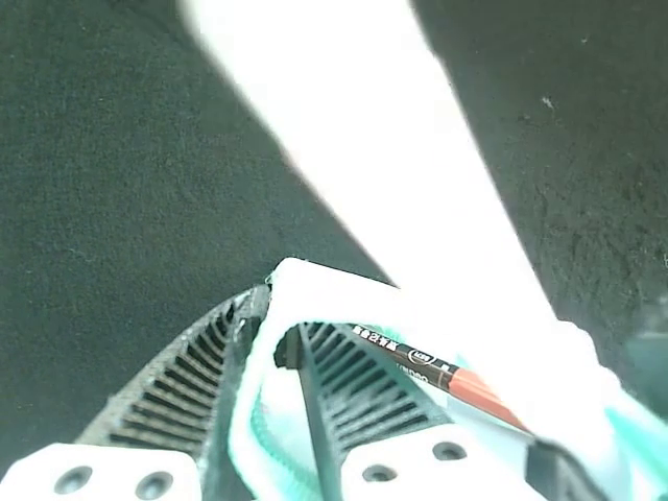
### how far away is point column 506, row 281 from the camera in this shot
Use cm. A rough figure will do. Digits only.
21

